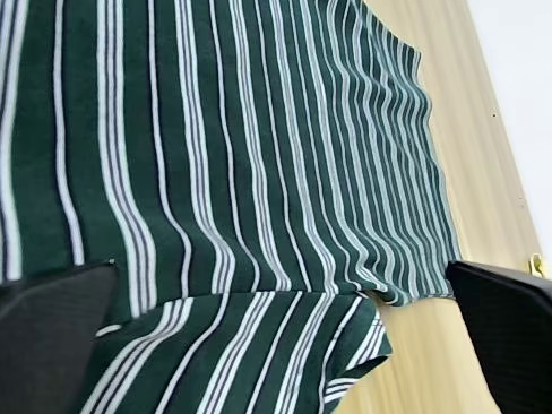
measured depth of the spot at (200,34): 18.9 centimeters.
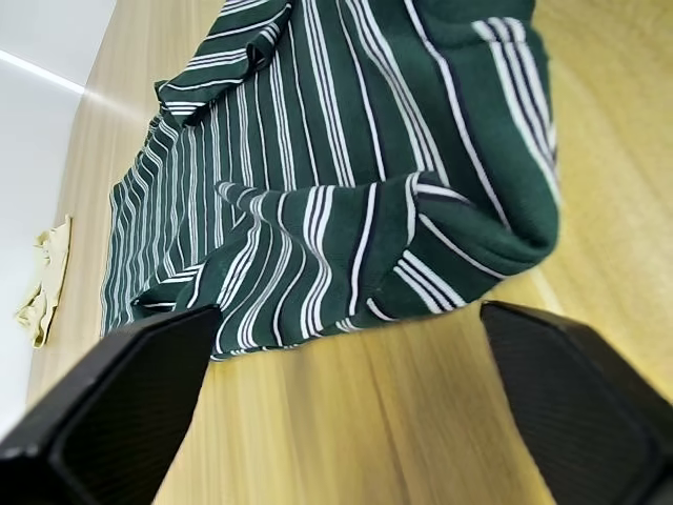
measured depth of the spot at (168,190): 30.4 centimeters.
